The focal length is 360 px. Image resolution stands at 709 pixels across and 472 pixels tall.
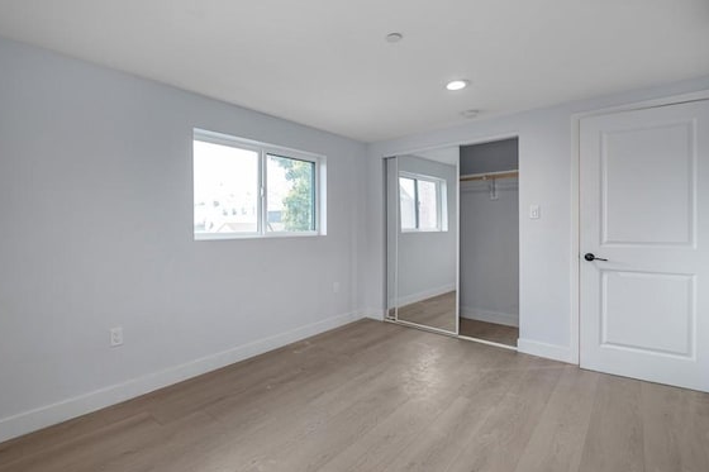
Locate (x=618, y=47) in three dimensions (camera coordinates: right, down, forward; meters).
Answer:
(1.59, -1.14, 2.19)

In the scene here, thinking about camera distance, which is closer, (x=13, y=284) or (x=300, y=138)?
(x=13, y=284)

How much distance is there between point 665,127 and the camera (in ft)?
9.05

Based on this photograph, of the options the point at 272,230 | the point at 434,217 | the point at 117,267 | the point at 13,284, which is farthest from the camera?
the point at 434,217

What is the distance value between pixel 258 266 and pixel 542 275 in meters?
2.64

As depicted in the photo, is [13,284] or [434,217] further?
[434,217]

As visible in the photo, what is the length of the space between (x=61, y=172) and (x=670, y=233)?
426cm

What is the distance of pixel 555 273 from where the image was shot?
329 cm

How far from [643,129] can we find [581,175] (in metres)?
0.52

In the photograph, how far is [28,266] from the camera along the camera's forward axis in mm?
2104

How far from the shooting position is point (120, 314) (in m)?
2.50

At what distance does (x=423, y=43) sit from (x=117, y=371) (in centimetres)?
295

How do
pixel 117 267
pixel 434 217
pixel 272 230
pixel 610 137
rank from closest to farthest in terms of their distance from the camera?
1. pixel 117 267
2. pixel 610 137
3. pixel 272 230
4. pixel 434 217

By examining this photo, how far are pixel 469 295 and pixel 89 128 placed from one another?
168 inches

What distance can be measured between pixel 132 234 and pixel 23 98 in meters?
1.00

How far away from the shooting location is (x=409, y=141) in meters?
4.30

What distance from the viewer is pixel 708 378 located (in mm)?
2655

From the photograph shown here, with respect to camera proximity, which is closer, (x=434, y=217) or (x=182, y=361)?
(x=182, y=361)

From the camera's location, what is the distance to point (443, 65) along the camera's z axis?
2418 millimetres

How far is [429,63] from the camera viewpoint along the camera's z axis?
2.40m

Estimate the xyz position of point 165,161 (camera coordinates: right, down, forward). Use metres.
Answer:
(-1.45, -0.57, 2.71)

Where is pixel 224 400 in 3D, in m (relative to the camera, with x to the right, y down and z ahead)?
(-0.91, 1.15, 2.54)

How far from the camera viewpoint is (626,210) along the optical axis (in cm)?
292
